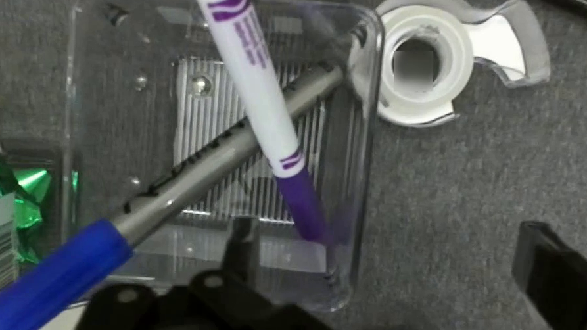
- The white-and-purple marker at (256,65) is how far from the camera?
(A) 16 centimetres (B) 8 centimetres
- (A) 16 centimetres
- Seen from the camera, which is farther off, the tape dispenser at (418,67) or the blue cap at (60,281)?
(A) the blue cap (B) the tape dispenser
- (B) the tape dispenser
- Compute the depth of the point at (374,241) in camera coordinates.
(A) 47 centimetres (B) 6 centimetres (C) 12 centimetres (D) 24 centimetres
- (D) 24 centimetres
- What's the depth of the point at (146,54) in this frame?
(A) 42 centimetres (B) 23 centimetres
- (B) 23 centimetres
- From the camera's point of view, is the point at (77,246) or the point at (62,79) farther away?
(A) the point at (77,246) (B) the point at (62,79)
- (B) the point at (62,79)
